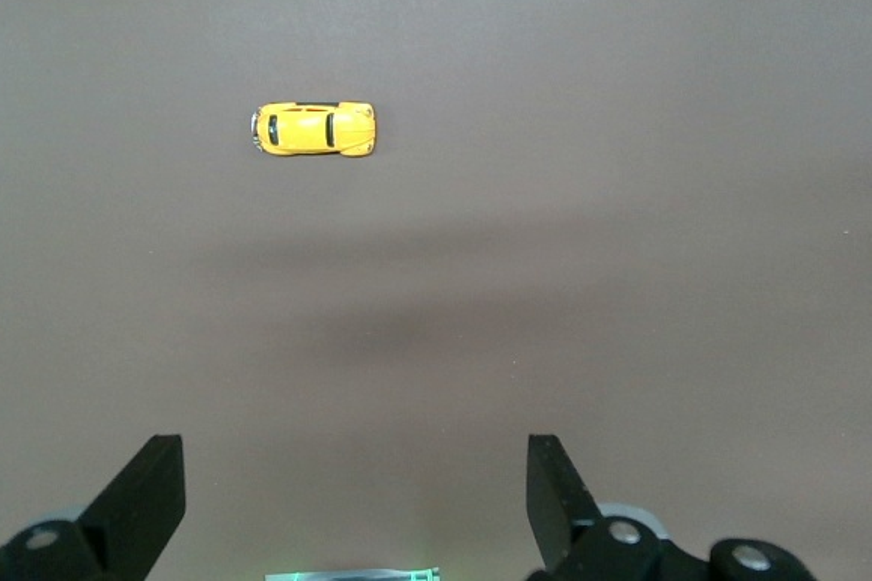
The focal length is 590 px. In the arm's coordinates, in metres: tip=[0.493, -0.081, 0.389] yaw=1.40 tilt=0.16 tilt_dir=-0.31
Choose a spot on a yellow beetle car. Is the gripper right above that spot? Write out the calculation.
Yellow beetle car: at (288, 128)
Going straight down, the gripper lands at: (393, 187)
Offset right in the image ≈ -0.088 m
Offset up in the image ≈ 0.060 m
Image right, in the arm's axes = (cos(yaw), sin(yaw)) = (cos(1.40), sin(1.40)) = (0.170, 0.985)
Image up, in the arm's axes = (-sin(yaw), cos(yaw)) = (-0.985, 0.170)
Move = offset right · image right + offset up · image up = -0.088 · (0.170, 0.985) + 0.060 · (-0.985, 0.170) = (-0.074, -0.076) m
Goal = tip + move = (0.493, -0.081) + (-0.074, -0.076) = (0.419, -0.157) m
Length of the move = √((-0.074)² + (-0.076)²) = 0.106 m
Lined up (within 0.02 m)? 0.106 ≥ 0.02, so no
